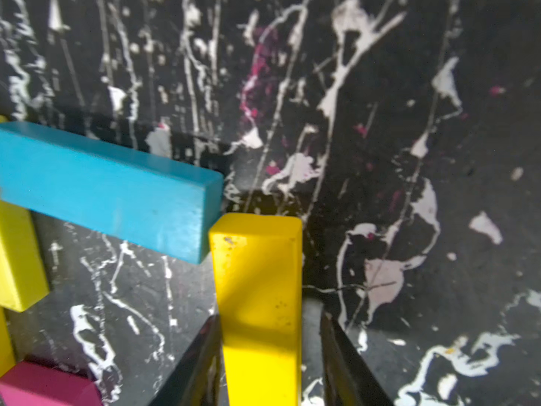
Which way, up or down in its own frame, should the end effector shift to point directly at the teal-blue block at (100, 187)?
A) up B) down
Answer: A
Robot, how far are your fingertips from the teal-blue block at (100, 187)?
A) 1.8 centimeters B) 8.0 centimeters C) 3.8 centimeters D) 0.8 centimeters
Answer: B
